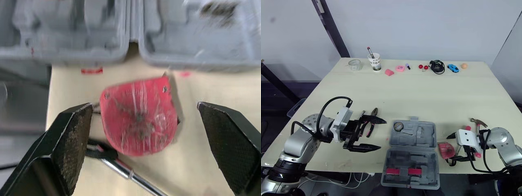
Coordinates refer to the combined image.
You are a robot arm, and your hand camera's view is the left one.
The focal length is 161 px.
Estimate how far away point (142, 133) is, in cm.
12.2
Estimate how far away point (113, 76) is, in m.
0.149
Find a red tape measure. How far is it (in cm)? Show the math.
Pixel: (138, 116)
Edges: (102, 126), (176, 110)
Size in pixels = sqrt((176 - 102)^2 + (126 - 110)^2) = 76 px
Physical size ≈ 5.9 cm
Depth = focal length * physical size / size in pixels = 161 * 5.9 / 76 = 12.5 cm
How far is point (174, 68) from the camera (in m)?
0.144
